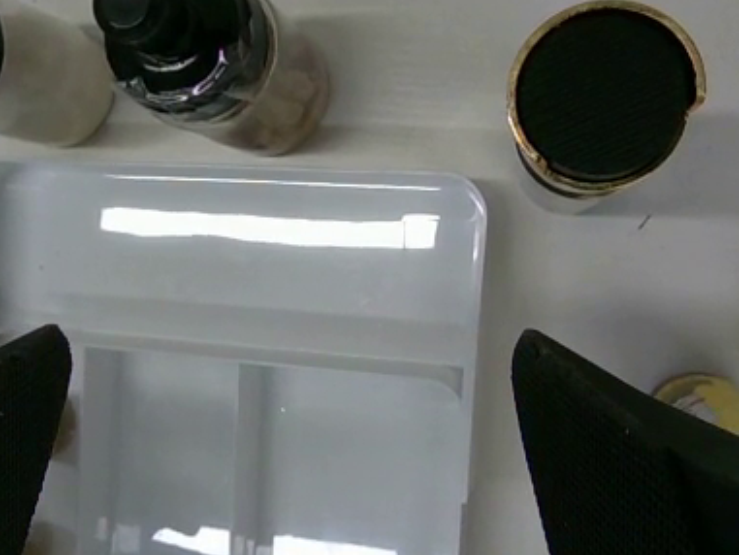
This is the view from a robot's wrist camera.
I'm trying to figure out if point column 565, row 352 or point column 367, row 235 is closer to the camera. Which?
point column 565, row 352
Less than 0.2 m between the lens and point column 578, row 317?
no
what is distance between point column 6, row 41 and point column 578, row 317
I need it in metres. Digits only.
0.273
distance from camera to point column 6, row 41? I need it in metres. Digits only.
0.304
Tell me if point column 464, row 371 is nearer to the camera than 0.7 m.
yes
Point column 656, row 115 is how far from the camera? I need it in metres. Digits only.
0.174
